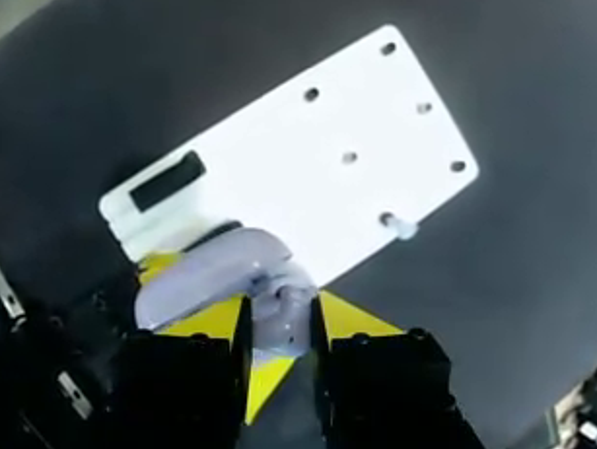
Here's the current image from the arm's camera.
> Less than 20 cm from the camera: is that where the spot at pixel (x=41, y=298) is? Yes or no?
no
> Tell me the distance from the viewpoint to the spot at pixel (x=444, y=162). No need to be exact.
33 cm
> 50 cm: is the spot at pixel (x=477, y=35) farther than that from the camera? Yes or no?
no
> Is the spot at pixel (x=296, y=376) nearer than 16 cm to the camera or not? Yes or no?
no
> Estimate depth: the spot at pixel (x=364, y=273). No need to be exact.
34 cm
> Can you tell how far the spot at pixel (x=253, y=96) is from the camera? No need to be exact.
32 cm
